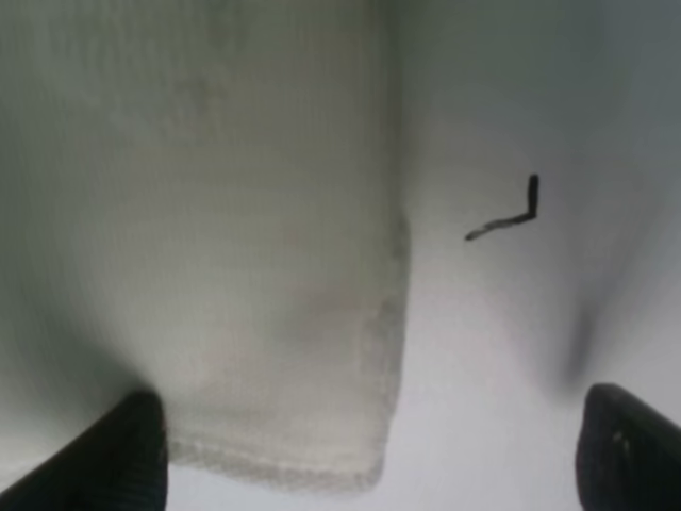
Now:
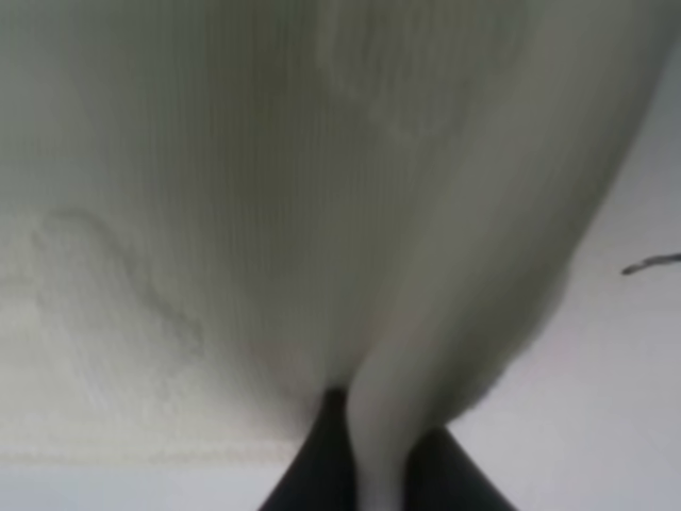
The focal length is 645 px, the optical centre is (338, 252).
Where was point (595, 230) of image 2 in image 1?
[437, 199]
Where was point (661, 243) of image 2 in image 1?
[499, 208]
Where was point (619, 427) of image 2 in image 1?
[487, 388]
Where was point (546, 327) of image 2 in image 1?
[404, 296]
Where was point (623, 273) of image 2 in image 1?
[466, 238]
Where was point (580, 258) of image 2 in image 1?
[426, 227]
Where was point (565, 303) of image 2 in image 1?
[419, 272]
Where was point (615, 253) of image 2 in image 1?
[458, 221]
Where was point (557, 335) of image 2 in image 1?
[416, 304]
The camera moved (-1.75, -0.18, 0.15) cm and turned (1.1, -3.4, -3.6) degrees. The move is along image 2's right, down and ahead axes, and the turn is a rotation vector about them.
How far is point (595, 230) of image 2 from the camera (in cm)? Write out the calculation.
Match in image 1: (437, 199)
Lens distortion: small
With the camera's turn undone = (437, 199) rotated by (-1.1, 3.4, 3.6) degrees = (479, 219)
Shift in x = 479 − 595 = -116 px
Pixels from centre = 479 − 338 = 141 px
Depth = (focal length × move right − pixels from centre × move ahead) ÷ shift = (645 × (-1.75) − 141 × 0.15) ÷ (-116) = (-1128.75 − 21.15) ÷ (-116) = -1149.9 ÷ (-116) = 9.9 cm
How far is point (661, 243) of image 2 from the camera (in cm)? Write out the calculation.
Match in image 1: (499, 208)
Lens distortion: small
With the camera's turn undone = (499, 208) rotated by (-1.1, 3.4, 3.6) degrees = (542, 231)
Shift in x = 542 − 661 = -119 px
Pixels from centre = 542 − 338 = 204 px
Depth = (focal length × move right − pixels from centre × move ahead) ÷ shift = (645 × (-1.75) − 204 × 0.15) ÷ (-119) = (-1128.75 − 30.6) ÷ (-119) = -1159.35 ÷ (-119) = 9.7 cm
